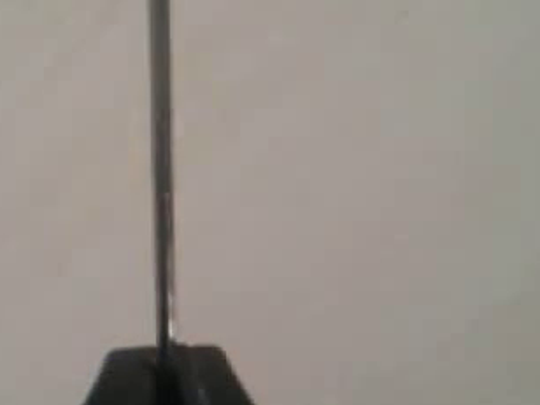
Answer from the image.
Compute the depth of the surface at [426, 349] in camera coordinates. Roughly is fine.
10 inches
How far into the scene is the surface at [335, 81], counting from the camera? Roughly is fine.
9 inches
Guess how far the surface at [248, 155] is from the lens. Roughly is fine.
10 inches
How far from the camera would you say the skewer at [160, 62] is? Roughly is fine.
9 inches
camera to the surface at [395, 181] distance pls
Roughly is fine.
10 inches
